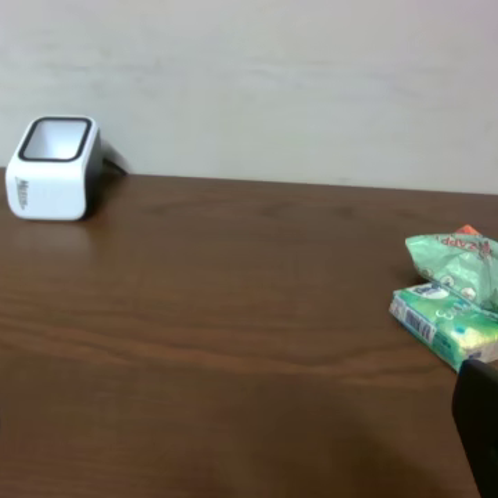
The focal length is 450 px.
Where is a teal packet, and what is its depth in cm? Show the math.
Pixel: (441, 318)
Endpoints: (433, 350), (466, 300)
Span in the image = √((466 - 433)² + (350 - 300)²) = 60 px
True span ≈ 4.7 cm
Depth = focal length · true span / span in the image = 450 · 4.7 / 60 = 35.2 cm
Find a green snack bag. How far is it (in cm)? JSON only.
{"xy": [459, 260], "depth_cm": 34.9}
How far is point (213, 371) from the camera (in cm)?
32.3
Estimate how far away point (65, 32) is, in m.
0.543
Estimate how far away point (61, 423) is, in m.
0.284
